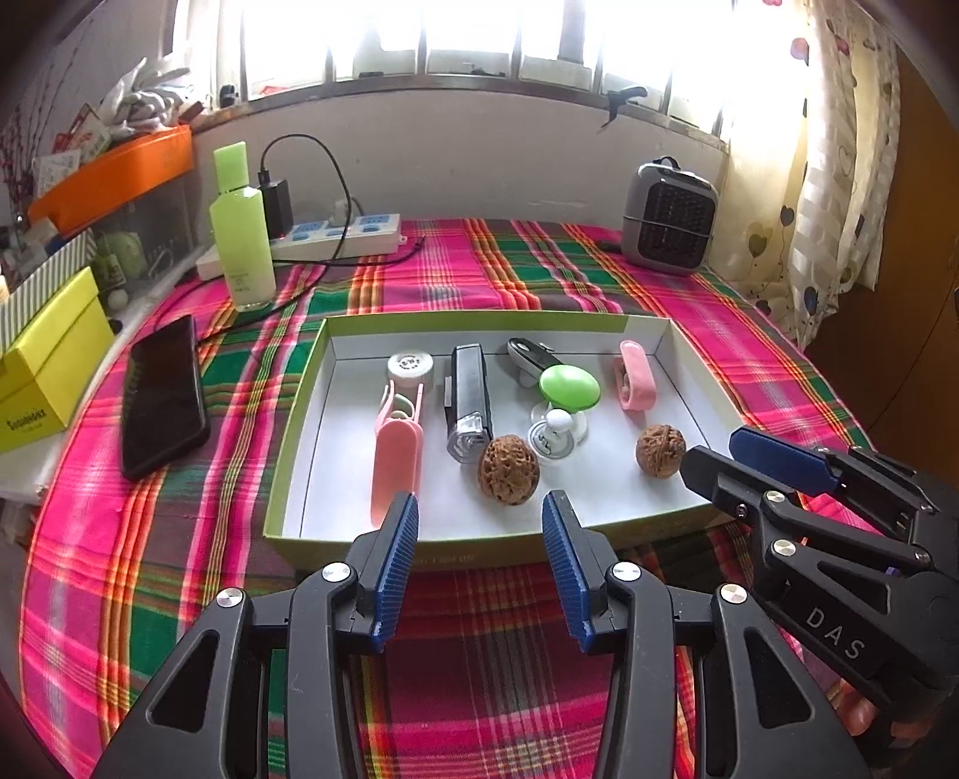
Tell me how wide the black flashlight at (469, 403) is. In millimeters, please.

24 mm.

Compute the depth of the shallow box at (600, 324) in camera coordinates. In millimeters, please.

240 mm.

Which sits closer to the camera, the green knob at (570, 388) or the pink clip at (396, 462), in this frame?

The pink clip.

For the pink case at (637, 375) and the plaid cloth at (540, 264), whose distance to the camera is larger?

The plaid cloth.

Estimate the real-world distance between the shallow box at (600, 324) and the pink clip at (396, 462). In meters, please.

0.168 m.

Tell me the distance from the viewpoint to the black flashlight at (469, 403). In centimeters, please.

18.0 cm.

